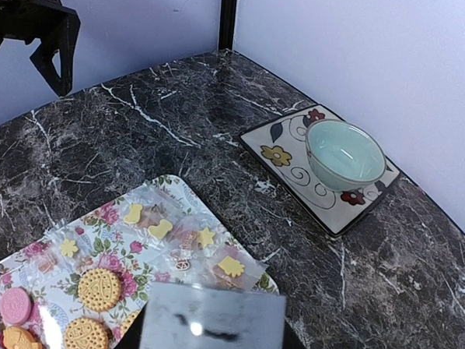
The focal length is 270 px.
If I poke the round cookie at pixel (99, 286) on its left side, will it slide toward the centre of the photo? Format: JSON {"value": "yes"}
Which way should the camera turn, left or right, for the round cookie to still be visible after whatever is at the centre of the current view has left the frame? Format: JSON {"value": "left"}
